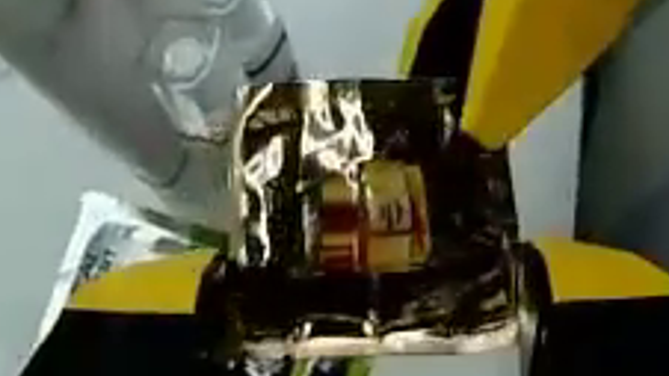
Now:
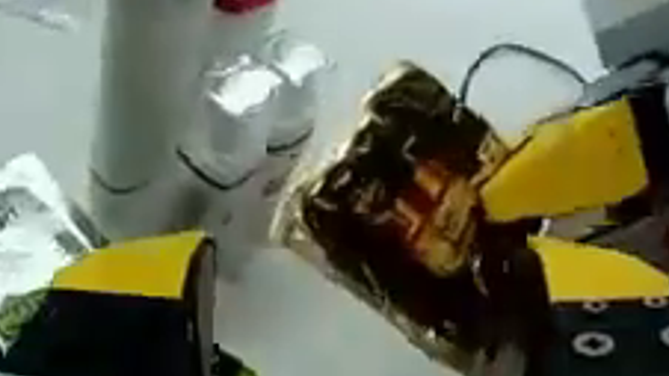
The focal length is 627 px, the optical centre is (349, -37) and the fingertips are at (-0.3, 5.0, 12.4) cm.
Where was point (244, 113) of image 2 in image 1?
[200, 73]
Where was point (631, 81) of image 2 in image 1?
out of view
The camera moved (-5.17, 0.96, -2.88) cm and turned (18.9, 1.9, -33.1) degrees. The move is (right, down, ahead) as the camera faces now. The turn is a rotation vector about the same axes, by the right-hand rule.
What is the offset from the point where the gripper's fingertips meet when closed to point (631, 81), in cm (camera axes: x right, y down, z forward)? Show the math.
In image 1: out of view, so can't triangulate
Estimated depth ~ 22.0 cm
Right of the camera ~ 10.8 cm
Down from the camera ~ 4.5 cm
Offset = (right, down, depth) - fingertips = (10.8, 4.5, 22.0) - (-0.3, 5.0, 12.4) = (11.1, -0.5, 9.6) cm
If I closed now, would that point be between the fingertips? no
